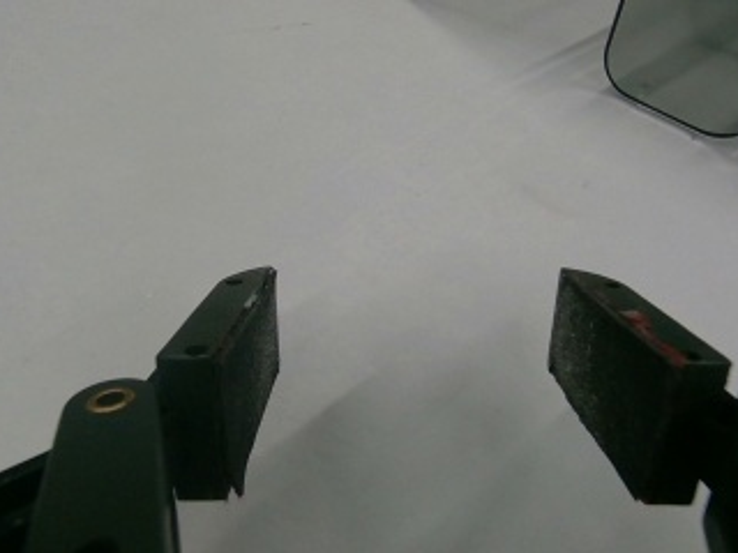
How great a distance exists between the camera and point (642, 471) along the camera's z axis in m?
0.070

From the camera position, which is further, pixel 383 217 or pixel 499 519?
pixel 383 217

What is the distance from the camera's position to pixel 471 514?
106 mm

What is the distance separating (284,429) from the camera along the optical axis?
118 millimetres

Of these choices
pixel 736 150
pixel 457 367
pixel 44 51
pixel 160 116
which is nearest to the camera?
pixel 457 367

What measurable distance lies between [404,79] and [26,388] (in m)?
0.172

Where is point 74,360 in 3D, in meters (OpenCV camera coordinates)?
(-0.077, 0.022, 0.131)

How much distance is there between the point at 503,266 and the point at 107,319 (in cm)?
11.4

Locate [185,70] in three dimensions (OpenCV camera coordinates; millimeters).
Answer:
(-80, -90, 218)

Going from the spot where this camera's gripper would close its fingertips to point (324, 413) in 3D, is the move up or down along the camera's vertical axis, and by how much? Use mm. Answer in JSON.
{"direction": "down", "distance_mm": 25}

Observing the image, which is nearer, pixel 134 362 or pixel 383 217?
pixel 134 362

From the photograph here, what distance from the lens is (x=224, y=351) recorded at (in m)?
0.069

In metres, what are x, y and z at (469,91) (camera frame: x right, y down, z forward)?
(0.041, -0.075, 0.202)

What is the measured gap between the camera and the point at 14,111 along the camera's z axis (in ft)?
0.663

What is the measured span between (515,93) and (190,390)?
18.1 centimetres

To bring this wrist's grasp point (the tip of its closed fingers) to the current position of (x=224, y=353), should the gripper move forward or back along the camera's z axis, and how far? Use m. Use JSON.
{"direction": "back", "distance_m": 0.045}

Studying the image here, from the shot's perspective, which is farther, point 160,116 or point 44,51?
point 44,51

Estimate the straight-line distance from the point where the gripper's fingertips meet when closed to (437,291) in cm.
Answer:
3.0

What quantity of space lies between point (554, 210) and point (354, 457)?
3.92 inches

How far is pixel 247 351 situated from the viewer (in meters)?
0.081

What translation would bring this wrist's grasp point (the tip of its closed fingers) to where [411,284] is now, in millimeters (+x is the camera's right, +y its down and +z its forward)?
(3, -5, 30)

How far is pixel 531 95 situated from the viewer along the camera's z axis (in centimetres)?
19.9

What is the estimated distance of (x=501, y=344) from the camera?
5.15 inches

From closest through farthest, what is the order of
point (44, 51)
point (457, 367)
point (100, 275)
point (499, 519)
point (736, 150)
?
point (499, 519), point (457, 367), point (100, 275), point (736, 150), point (44, 51)

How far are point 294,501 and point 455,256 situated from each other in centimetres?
8.0

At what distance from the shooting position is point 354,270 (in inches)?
5.78

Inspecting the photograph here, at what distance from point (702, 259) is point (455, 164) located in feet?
0.266
